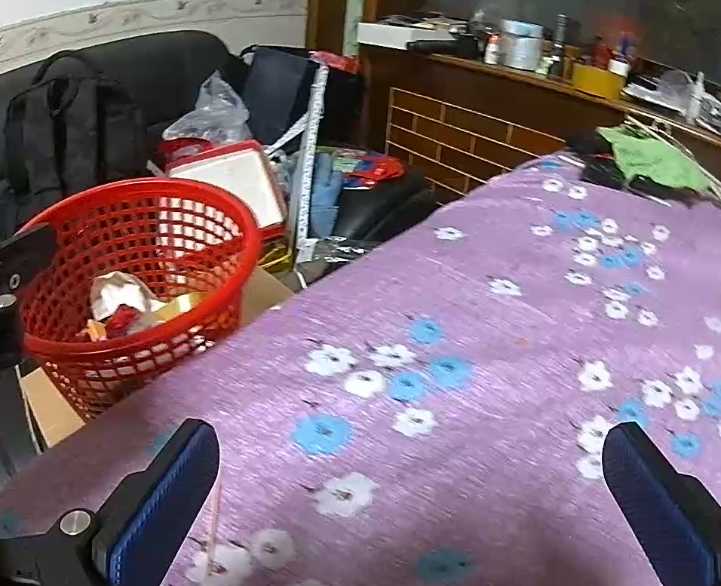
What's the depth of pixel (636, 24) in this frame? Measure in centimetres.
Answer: 77.7 cm.
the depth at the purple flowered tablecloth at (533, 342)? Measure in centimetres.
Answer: 28.1 cm.
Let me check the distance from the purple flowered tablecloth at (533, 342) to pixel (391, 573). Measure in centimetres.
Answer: 17.5 cm.
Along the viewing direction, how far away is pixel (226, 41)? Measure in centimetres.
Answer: 134.5 cm.
